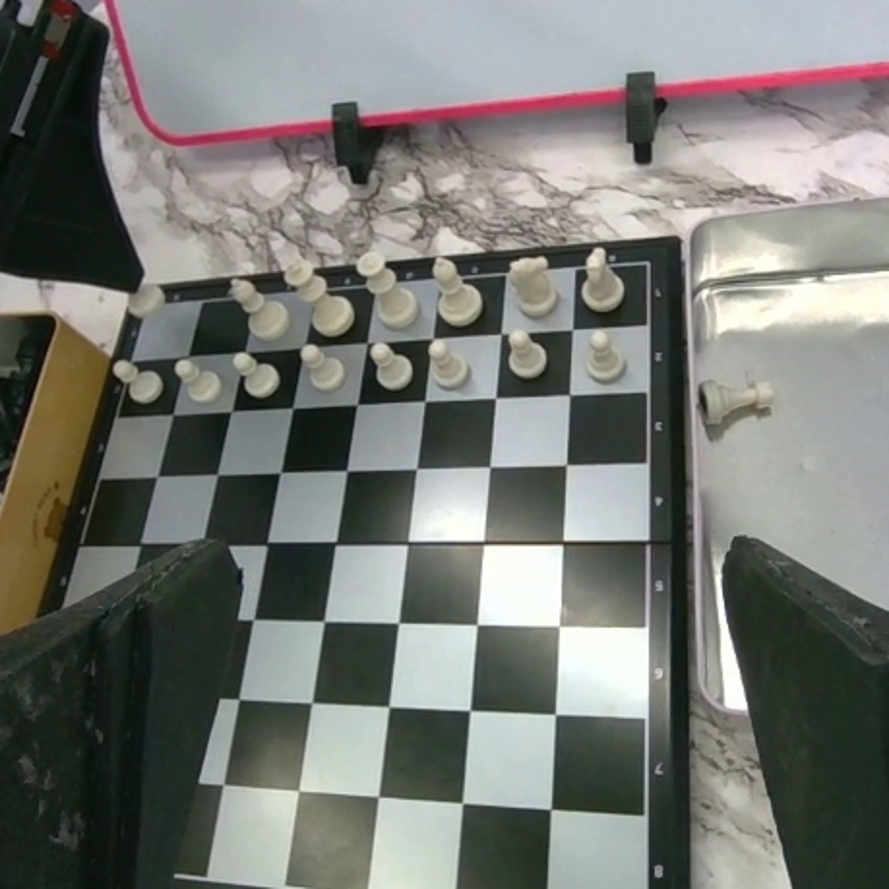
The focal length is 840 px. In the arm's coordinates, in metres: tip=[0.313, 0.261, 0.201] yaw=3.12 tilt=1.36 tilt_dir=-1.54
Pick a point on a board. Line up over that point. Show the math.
Board: pixel (448, 764)
Spot straight below the gripper: (600, 723)
Offset right in the picture ≈ -0.055 m
Offset up in the picture ≈ -0.012 m
Picture right, in the arm's axes = (cos(yaw), sin(yaw)) = (cos(3.12), sin(3.12)) = (-1.000, 0.022)
Picture up, in the arm's axes = (-sin(yaw), cos(yaw)) = (-0.022, -1.000)
Move = offset right × picture right + offset up × picture up = -0.055 × (-1.000, 0.022) + (-0.012) × (-0.022, -1.000) = (0.055, 0.011) m
Goal = tip + move = (0.313, 0.261) + (0.055, 0.011) = (0.368, 0.272) m
Distance to move = √(0.055² + 0.011²) = 0.056 m
Lined up before moving (within 0.02 m)? 0.056 ≥ 0.02, so no
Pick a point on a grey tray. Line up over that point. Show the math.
Grey tray: pixel (886, 475)
Spot straight below the gripper: (600, 723)
Offset right in the picture ≈ 0.114 m
Offset up in the picture ≈ 0.088 m
Picture right, in the arm's axes = (cos(yaw), sin(yaw)) = (cos(3.12), sin(3.12)) = (-1.000, 0.022)
Picture up, in the arm's axes = (-sin(yaw), cos(yaw)) = (-0.022, -1.000)
Move = offset right × picture right + offset up × picture up = 0.114 × (-1.000, 0.022) + 0.088 × (-0.022, -1.000) = (-0.116, -0.085) m
Goal = tip + move = (0.313, 0.261) + (-0.116, -0.085) = (0.197, 0.176) m
Distance to move = √((-0.116)² + (-0.085)²) = 0.144 m
Lined up before moving (within 0.02 m)? 0.144 ≥ 0.02, so no
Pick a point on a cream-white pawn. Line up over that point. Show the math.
Cream-white pawn: pixel (328, 372)
Spot straight below the gripper: (600, 723)
Offset right in the picture ≈ -0.111 m
Offset up in the picture ≈ 0.154 m
Picture right, in the arm's axes = (cos(yaw), sin(yaw)) = (cos(3.12), sin(3.12)) = (-1.000, 0.022)
Picture up, in the arm's axes = (-sin(yaw), cos(yaw)) = (-0.022, -1.000)
Move = offset right × picture right + offset up × picture up = -0.111 × (-1.000, 0.022) + 0.154 × (-0.022, -1.000) = (0.108, -0.156) m
Goal = tip + move = (0.313, 0.261) + (0.108, -0.156) = (0.421, 0.105) m
Distance to move = √(0.108² + (-0.156)²) = 0.190 m
Lined up before moving (within 0.02 m)? 0.190 ≥ 0.02, so no
